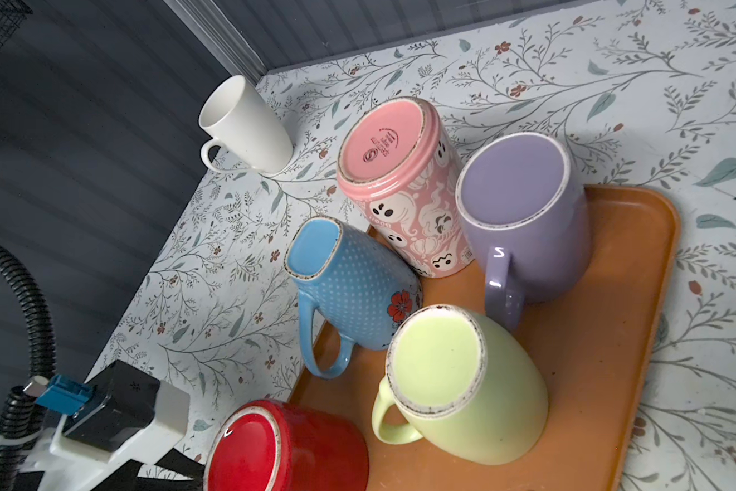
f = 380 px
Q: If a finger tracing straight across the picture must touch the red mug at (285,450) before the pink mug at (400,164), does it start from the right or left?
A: Left.
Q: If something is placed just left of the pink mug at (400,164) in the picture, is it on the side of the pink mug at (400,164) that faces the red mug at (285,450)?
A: Yes.
